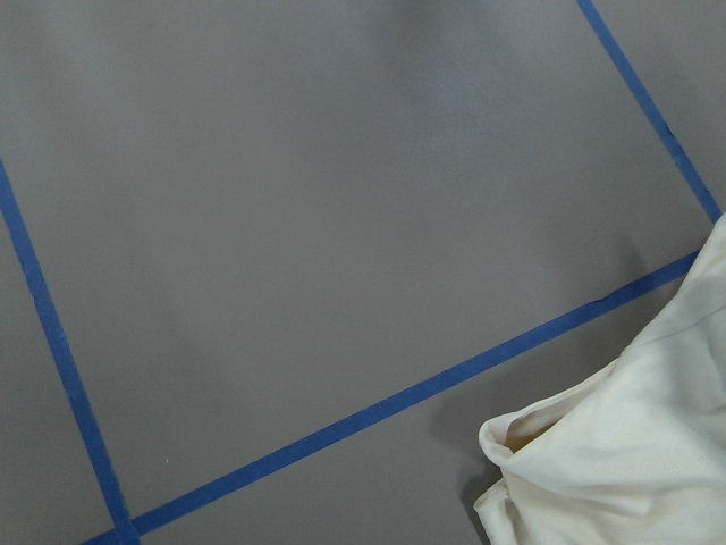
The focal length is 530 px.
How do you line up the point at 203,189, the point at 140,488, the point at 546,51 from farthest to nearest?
1. the point at 546,51
2. the point at 203,189
3. the point at 140,488

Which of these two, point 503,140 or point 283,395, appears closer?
point 283,395

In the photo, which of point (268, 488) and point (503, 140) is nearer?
point (268, 488)

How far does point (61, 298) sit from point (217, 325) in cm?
9.2

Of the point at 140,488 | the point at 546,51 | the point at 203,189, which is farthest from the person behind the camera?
the point at 546,51

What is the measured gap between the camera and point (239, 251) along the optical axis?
0.319 metres

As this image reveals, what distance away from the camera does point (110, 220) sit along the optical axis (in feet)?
1.047

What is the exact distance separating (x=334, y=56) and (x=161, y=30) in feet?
0.375

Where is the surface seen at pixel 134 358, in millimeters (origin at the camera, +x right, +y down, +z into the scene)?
(-132, 48, 304)

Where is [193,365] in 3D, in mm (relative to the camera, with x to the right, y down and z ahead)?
(-98, 52, 305)

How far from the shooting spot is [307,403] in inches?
11.98

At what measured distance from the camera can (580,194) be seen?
338 mm

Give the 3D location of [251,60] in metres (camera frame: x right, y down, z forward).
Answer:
(-0.073, -0.140, 0.345)

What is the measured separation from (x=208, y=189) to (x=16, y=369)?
0.150 m

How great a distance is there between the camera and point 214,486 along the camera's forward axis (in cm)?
29.3

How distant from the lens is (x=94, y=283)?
1.022 ft

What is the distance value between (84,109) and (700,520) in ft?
1.441

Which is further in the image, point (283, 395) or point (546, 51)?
point (546, 51)

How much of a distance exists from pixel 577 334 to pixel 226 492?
22.5 cm

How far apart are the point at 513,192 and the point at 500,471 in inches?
6.67

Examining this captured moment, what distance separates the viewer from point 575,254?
0.330 meters

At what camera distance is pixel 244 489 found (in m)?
0.294

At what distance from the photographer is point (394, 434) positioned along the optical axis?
30.3 centimetres
